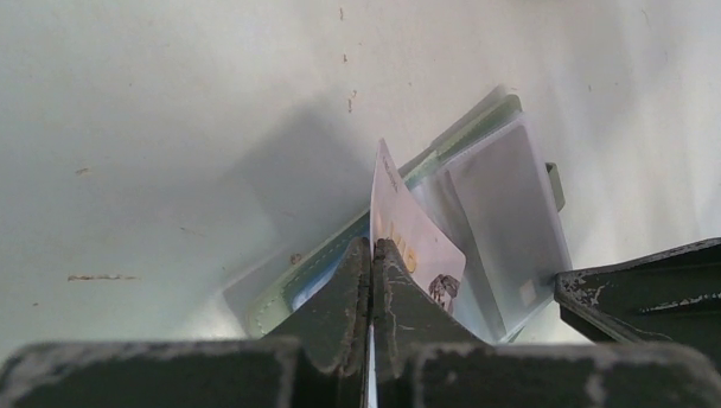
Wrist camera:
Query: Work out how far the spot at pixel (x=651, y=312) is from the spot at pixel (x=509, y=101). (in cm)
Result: My estimate is 11 cm.
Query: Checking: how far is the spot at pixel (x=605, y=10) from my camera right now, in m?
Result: It's roughly 0.30 m from the lens.
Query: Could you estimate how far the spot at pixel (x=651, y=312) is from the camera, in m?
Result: Looks like 0.21 m.
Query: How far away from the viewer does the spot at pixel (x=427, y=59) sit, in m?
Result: Somewhere near 0.20 m.
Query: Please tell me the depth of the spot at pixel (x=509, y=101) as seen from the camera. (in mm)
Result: Its depth is about 238 mm.
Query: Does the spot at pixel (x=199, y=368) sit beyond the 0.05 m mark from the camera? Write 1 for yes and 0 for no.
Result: 0
